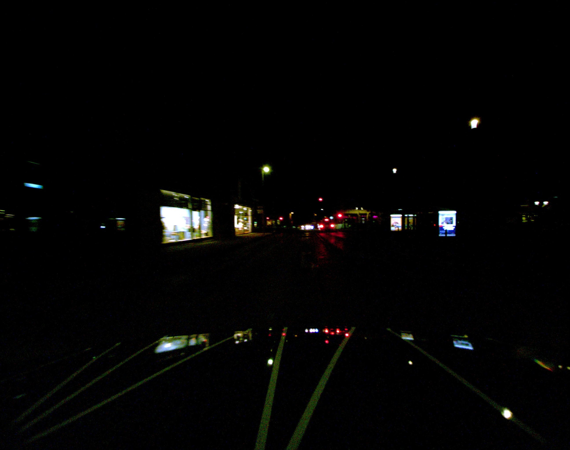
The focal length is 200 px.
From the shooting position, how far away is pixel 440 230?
48.9ft

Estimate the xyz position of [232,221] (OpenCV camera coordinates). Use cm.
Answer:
(-585, -65, 2182)

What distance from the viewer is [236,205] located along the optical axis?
2291cm

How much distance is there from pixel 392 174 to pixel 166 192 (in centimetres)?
4752

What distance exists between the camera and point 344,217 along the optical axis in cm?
4569

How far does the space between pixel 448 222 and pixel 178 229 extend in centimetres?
1982

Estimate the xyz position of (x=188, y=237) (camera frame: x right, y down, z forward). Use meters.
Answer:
(-7.57, 0.79, 15.55)

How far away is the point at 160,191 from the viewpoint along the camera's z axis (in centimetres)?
1160

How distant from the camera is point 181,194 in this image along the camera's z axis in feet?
43.8

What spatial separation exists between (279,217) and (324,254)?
166ft

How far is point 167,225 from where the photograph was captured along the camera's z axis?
13262 millimetres

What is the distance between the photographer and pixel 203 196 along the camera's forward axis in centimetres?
1613

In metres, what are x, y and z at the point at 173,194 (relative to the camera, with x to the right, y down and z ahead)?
(-7.95, -2.31, 14.09)

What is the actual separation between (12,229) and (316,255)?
16157 mm

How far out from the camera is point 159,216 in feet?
38.0

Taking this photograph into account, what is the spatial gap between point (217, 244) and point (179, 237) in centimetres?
255

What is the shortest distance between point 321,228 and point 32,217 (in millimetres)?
27097

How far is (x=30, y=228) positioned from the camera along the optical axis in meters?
11.3
